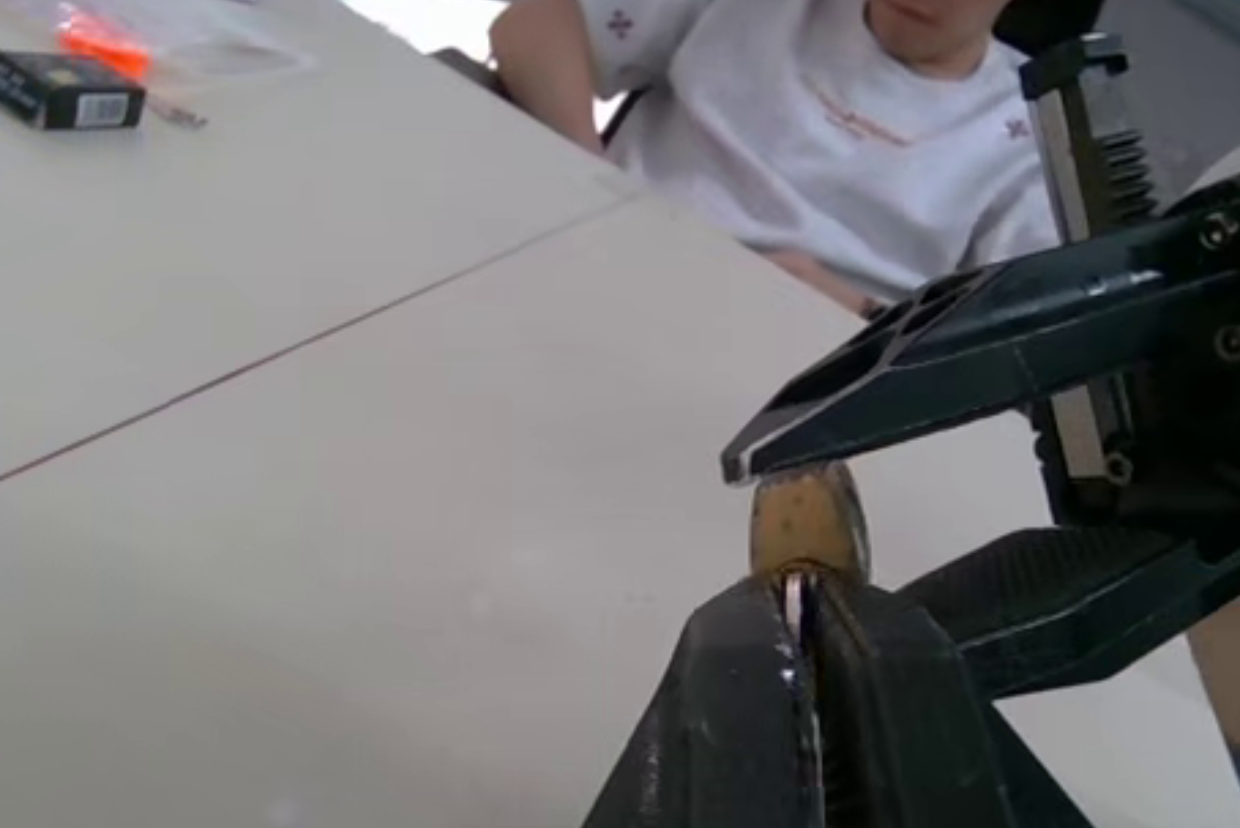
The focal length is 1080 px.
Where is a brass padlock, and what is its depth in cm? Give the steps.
Position in the image: (809, 526)
Opposite edges: (752, 523), (864, 523)
Size in pixels = 864 - 752 = 112 px
Physical size ~ 1.1 cm
Distance from the camera = focal length * physical size / size in pixels = 1080 * 1.1 / 112 = 10.6 cm
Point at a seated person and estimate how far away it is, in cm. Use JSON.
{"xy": [831, 64], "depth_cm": 94.4}
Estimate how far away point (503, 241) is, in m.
0.481
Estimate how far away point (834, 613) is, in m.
0.086
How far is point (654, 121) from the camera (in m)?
0.980
